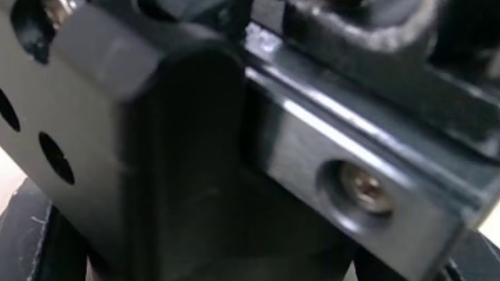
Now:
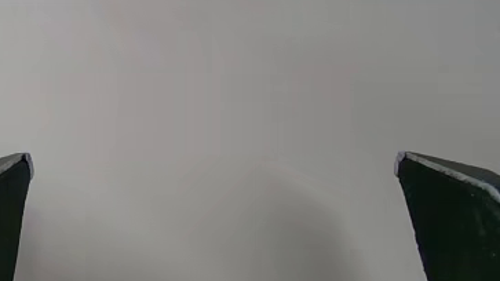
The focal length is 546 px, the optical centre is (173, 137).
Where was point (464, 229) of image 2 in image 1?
on the gripper
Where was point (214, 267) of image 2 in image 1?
out of view
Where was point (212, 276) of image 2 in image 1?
out of view
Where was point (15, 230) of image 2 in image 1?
on the gripper
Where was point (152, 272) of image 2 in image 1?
out of view
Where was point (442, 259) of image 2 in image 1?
on the gripper
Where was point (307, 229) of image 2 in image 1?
out of view
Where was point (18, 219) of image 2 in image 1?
on the gripper
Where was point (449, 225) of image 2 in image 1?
on the gripper
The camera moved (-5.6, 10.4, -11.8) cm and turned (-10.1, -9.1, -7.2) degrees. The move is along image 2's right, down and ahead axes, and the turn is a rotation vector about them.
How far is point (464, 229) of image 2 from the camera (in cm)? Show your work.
Same point in image 1: it moves with the camera, so can't triangulate
Estimated depth ≈ 7.8 cm
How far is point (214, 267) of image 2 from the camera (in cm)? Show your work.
Same point in image 1: out of view, so can't triangulate
Estimated depth ≈ 12.4 cm
